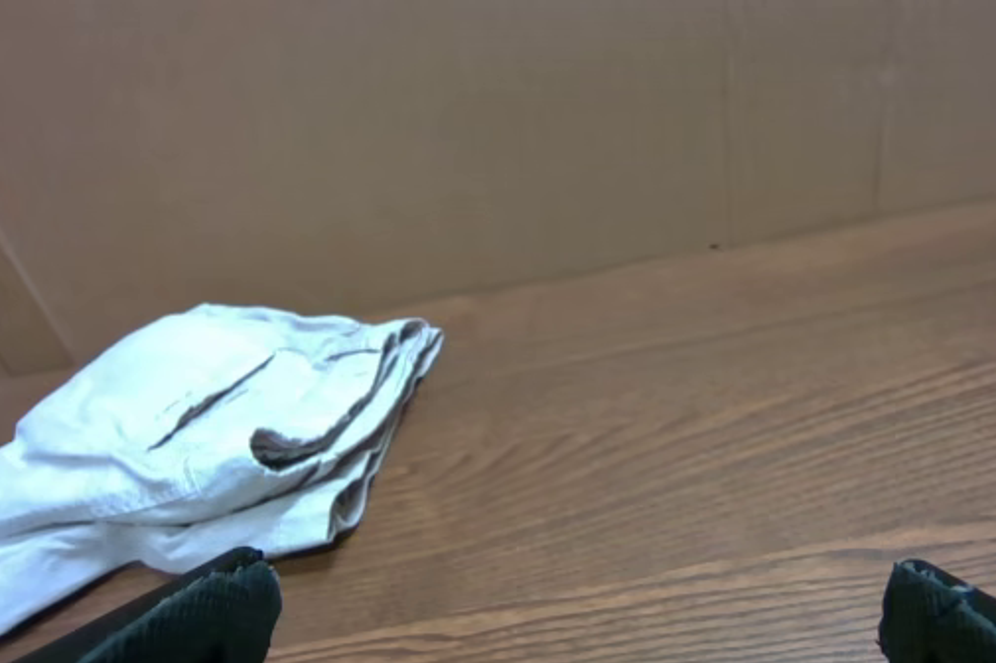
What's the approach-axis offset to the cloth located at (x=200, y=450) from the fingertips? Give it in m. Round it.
0.20
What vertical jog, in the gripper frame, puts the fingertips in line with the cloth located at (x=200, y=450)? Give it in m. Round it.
down by 0.11
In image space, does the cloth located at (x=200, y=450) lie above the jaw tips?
yes
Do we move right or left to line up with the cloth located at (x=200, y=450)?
left
